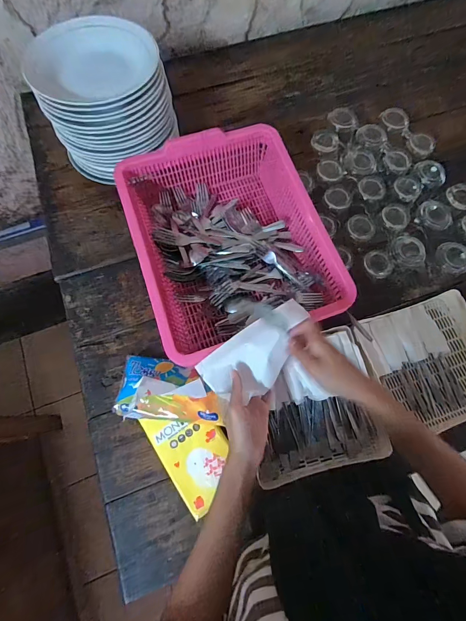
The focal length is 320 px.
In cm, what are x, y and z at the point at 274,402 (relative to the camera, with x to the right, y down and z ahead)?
(6.7, 14.7, 52.0)

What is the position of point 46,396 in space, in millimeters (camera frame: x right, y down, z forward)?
(-728, 338, 1324)

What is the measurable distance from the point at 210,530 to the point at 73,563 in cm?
95.5

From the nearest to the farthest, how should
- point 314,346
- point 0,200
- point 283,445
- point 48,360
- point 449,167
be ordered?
1. point 314,346
2. point 283,445
3. point 449,167
4. point 0,200
5. point 48,360

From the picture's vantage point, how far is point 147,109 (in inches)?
24.86

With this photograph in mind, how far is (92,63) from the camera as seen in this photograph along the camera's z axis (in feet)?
1.914

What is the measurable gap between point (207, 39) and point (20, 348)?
123.1 centimetres

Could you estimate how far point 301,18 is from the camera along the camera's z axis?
2.821ft

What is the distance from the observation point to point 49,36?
1.829 ft

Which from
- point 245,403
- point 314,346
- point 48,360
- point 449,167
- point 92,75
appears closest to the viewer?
point 314,346

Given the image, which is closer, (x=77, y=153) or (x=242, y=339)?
(x=242, y=339)

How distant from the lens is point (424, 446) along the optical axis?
1.069 ft

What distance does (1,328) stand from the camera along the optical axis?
4.801 ft

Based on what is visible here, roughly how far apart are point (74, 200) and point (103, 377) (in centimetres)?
38.7

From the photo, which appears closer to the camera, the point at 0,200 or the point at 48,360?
the point at 0,200

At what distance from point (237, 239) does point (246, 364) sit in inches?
9.85

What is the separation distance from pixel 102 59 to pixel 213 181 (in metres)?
0.280

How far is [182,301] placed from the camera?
608 mm

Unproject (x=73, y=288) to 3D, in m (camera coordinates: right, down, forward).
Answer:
(-0.305, -0.043, 0.643)

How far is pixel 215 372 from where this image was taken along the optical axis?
18.00 inches

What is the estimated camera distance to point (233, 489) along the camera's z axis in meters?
0.390

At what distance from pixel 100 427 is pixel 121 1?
0.907 m

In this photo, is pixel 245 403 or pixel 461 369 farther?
pixel 461 369
